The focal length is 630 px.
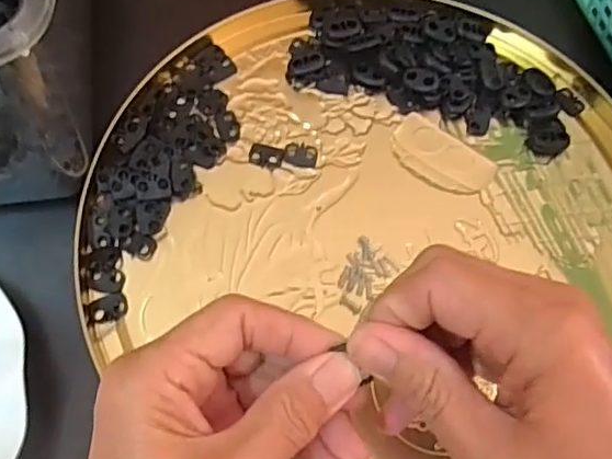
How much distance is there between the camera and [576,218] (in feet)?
1.104

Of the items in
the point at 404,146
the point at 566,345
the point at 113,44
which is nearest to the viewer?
the point at 566,345

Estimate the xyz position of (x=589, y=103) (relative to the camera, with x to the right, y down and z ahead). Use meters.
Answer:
(0.163, -0.072, 0.363)

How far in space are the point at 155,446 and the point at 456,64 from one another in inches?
10.52

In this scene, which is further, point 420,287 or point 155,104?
point 155,104

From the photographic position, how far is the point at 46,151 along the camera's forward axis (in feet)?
0.993

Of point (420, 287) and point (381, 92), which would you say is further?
point (381, 92)

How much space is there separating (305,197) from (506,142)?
0.117 meters

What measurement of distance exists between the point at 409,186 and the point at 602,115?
121 millimetres

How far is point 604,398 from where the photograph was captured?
191mm

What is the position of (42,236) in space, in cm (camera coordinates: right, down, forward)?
(-13.2, 0.3, 31.5)

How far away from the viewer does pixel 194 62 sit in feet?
1.202

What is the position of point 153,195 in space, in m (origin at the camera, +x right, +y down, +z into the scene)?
(-0.079, -0.018, 0.327)

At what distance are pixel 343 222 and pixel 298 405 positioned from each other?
13.5 centimetres

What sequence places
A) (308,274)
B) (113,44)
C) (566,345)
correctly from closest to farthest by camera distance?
1. (566,345)
2. (308,274)
3. (113,44)

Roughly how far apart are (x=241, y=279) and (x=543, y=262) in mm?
154

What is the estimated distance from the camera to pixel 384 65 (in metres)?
0.356

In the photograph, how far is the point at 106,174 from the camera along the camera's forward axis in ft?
1.073

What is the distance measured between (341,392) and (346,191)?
139 mm

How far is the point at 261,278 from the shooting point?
0.315 meters

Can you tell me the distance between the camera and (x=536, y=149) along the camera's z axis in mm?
352

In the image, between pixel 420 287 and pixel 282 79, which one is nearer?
pixel 420 287

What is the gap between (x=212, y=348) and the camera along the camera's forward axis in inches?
8.37
